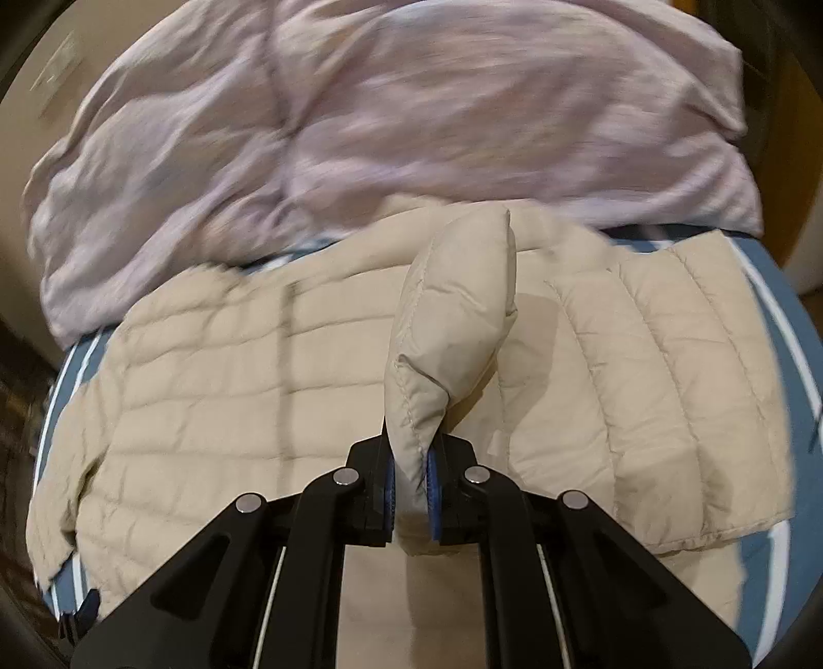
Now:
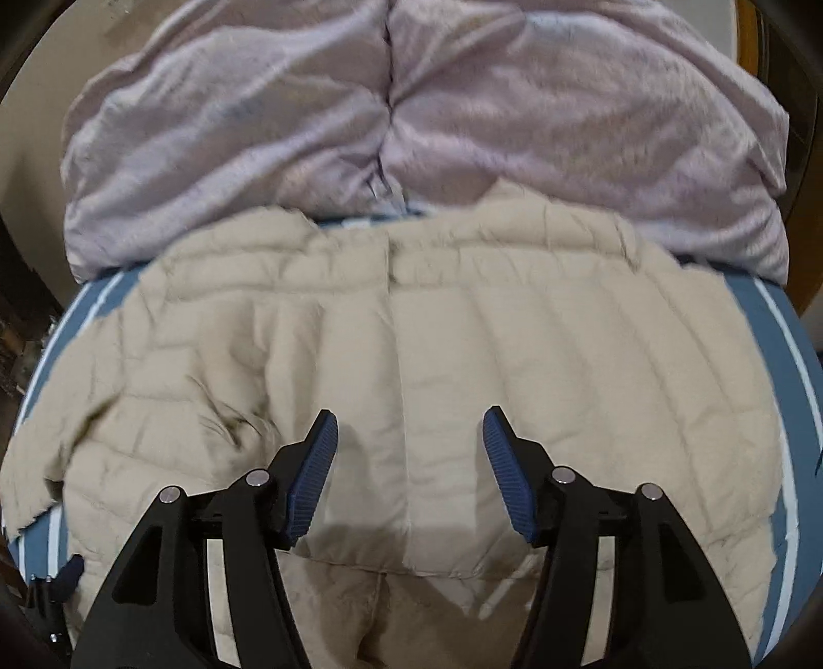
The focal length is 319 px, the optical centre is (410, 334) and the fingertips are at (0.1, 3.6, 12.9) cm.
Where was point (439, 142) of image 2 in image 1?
[332, 168]
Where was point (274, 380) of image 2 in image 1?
[202, 430]
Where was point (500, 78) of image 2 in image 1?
[376, 88]
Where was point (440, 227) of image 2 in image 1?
[336, 259]
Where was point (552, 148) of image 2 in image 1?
[444, 147]
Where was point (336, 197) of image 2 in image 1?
[252, 243]
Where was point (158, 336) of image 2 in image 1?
[126, 398]
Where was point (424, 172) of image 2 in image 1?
[325, 201]
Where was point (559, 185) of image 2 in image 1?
[458, 184]
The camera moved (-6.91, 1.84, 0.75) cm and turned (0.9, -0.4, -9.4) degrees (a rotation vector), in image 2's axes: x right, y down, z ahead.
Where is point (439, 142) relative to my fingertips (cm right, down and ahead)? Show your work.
Same point in image 1: (332, 168)
Lens distortion: too large to triangulate
Depth ≈ 25.0 cm
Right of the camera ≈ 2.5 cm
Down from the camera ≈ -17.3 cm
From the fingertips = (right, down, depth) - fingertips = (2.5, -17.3, 25.0) - (0.1, 3.6, 12.9) = (2.4, -20.9, 12.1) cm
Is that point where the fingertips would close? no
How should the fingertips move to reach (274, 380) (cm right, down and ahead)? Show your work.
Same point in image 1: (202, 430)
Lens distortion: too large to triangulate
Depth ≈ 16.6 cm
Right of the camera ≈ -7.7 cm
Down from the camera ≈ 2.6 cm
From the fingertips = (right, down, depth) - fingertips = (-7.7, 2.6, 16.6) - (0.1, 3.6, 12.9) = (-7.8, -1.0, 3.7) cm
Is that point where the fingertips would close? no
